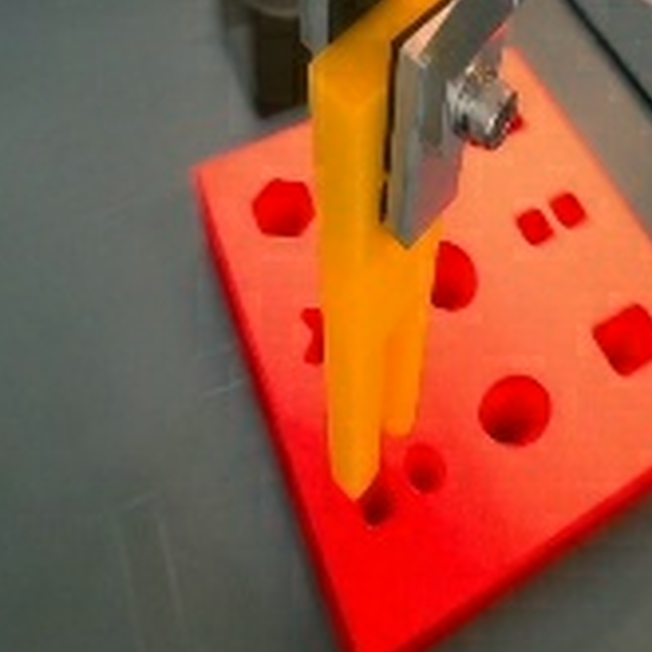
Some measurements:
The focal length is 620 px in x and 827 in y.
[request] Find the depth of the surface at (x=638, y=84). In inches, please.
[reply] about 18.7 inches
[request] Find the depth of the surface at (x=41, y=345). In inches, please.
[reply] about 14.5 inches
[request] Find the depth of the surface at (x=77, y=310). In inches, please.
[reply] about 15.0 inches
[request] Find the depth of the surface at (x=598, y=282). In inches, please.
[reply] about 13.2 inches
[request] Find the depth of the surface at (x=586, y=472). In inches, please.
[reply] about 11.4 inches
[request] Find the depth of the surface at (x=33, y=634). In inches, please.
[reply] about 11.9 inches
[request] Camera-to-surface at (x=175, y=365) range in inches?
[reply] about 14.4 inches
